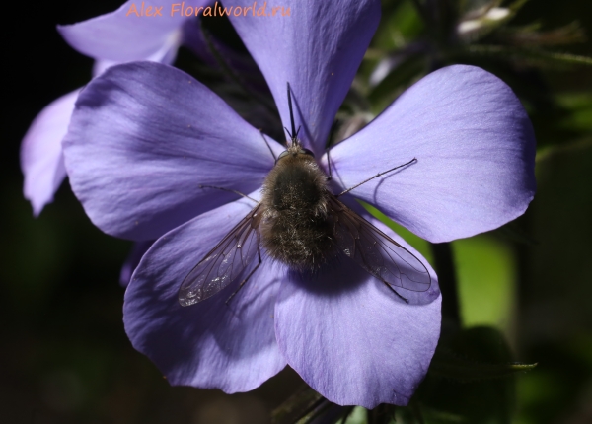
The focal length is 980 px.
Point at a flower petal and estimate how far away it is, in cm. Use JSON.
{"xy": [158, 151], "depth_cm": 7.7}
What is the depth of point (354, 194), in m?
0.077
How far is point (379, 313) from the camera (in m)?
0.074
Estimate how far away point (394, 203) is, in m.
0.075
